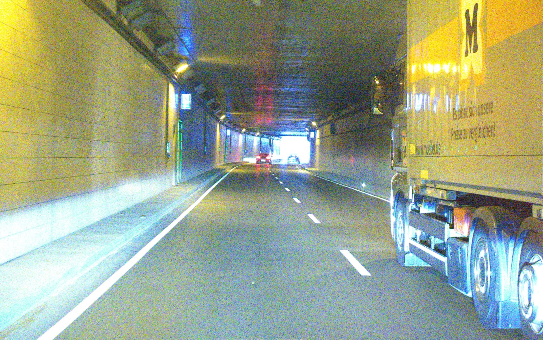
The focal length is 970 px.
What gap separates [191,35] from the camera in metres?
26.0

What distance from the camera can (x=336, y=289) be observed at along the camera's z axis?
11.1 metres

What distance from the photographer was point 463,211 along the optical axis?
1003cm

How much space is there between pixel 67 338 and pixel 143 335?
2.06 ft

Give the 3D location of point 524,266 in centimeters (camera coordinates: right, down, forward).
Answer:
(207, 81, 787)

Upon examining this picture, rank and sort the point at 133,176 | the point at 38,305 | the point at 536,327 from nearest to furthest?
the point at 536,327, the point at 38,305, the point at 133,176

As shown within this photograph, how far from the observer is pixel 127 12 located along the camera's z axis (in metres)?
20.1

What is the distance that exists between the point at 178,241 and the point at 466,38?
8.38 metres

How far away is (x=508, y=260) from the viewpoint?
26.1ft

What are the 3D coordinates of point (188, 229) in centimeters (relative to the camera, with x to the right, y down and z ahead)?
(-159, 123, 1897)

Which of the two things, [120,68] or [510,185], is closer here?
[510,185]

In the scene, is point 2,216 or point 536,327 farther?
point 2,216

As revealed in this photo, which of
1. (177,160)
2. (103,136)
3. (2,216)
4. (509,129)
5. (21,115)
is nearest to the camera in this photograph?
(509,129)

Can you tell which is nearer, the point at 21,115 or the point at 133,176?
the point at 21,115

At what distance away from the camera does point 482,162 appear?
8.71 m

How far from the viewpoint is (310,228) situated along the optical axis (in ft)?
65.0

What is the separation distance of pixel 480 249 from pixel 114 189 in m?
10.8

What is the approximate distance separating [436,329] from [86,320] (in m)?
3.19

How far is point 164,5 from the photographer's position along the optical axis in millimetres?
20798

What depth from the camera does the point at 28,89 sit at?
11.8 meters

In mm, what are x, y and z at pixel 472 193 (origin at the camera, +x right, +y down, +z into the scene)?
(1972, 264, 9427)

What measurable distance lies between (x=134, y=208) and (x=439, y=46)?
11989 mm

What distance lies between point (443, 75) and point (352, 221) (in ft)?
36.9
